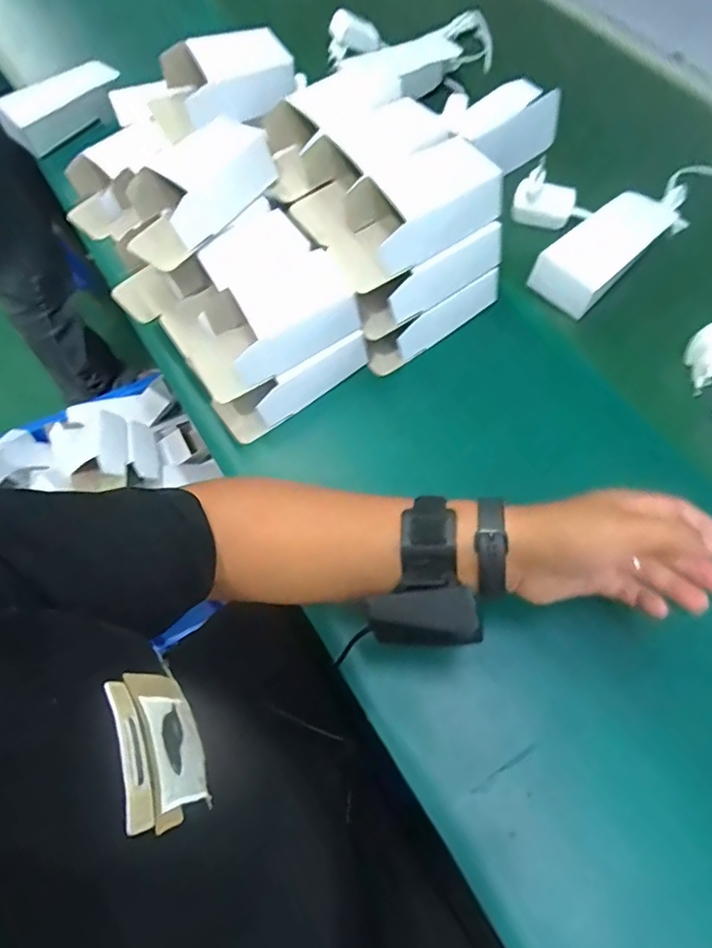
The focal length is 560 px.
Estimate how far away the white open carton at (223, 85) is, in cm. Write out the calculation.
Opposite edges: (151, 105), (294, 65)
Actual size ≈ 14.9 cm
Size in the image = √((294 − 151)² + (105 − 65)²) = 148 px
Depth = focal length × actual size / size in the image = 560 × 14.9 / 148 = 56.4 cm
